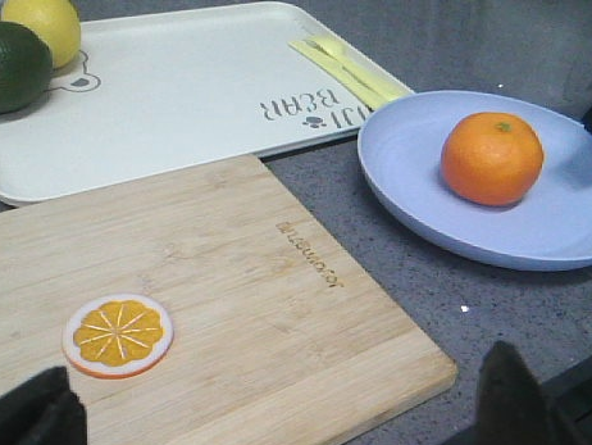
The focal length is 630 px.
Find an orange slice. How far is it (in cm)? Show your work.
Position in the image: (118, 336)
Edge pixels: (63, 335), (172, 335)
Size in pixels = 172 - 63 = 109 px
True size ≈ 5.6 cm
Distance = focal length * true size / size in pixels = 630 * 5.6 / 109 = 32.4 cm
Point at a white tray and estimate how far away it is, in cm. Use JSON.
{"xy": [183, 89], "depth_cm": 57.0}
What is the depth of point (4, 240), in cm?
38.6
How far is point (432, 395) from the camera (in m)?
0.347
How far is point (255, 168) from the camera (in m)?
0.470
